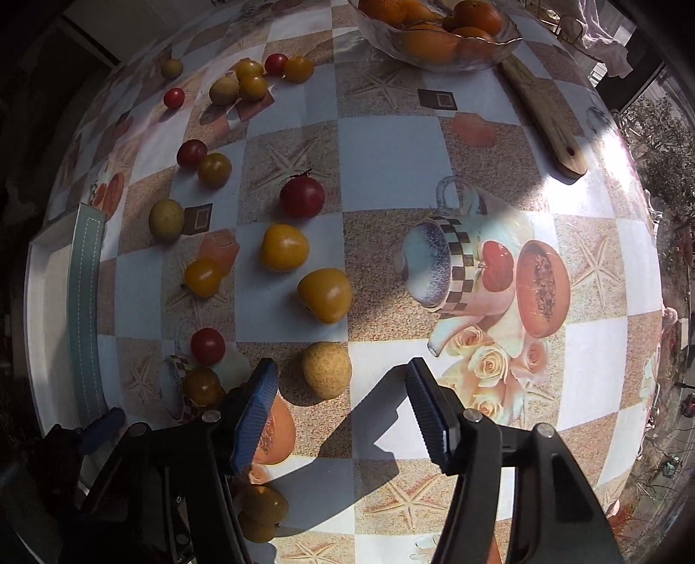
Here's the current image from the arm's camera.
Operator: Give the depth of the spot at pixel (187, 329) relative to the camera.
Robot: Around 147 mm.
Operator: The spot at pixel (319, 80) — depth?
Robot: Around 146 mm.
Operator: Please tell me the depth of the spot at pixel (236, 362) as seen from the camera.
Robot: Around 140 mm.
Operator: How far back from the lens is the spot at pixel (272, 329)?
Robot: Around 138 mm.
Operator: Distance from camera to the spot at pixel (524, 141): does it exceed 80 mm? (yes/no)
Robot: Yes.
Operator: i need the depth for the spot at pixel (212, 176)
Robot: Around 136 mm.
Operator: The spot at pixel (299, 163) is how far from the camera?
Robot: Around 143 mm.
